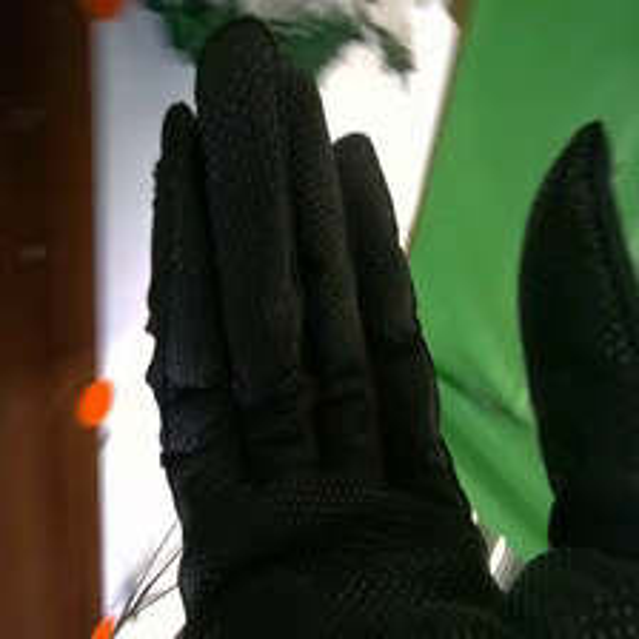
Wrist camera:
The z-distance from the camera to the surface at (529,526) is 1.3 m.
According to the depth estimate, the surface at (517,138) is 1.1 m from the camera.
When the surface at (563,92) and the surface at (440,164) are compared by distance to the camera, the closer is the surface at (563,92).
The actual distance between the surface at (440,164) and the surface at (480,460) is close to 0.7 m.
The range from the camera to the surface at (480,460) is 1.4 m.
